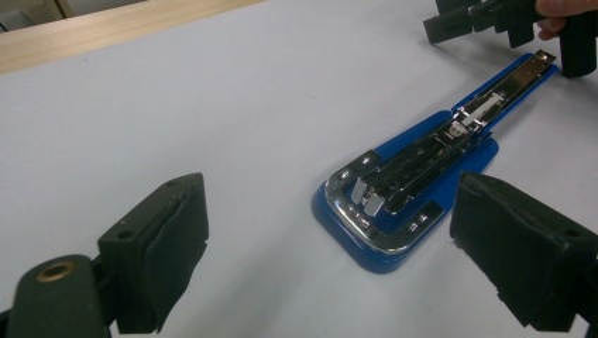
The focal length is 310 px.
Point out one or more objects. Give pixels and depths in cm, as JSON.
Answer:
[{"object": "stapler", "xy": [423, 180], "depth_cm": 16.0}]

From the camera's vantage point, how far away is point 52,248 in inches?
5.60

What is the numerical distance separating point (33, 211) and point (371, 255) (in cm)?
16.9

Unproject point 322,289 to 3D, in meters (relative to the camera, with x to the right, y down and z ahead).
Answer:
(0.011, 0.057, 0.145)

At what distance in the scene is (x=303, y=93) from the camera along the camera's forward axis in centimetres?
23.3

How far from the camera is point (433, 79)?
0.27m

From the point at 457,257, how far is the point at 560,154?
0.448ft

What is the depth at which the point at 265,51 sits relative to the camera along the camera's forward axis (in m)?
0.26

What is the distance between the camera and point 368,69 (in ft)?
0.86

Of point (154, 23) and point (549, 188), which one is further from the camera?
point (154, 23)

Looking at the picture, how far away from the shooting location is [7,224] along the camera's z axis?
0.482 ft

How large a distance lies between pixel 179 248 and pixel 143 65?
0.20 m

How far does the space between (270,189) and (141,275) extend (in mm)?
114

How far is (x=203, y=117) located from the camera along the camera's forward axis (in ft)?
0.67

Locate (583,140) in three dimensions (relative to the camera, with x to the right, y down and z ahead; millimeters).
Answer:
(221, -23, 236)

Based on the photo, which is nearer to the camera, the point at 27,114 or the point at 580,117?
the point at 27,114

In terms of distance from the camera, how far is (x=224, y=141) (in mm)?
194

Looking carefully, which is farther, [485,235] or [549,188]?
[549,188]
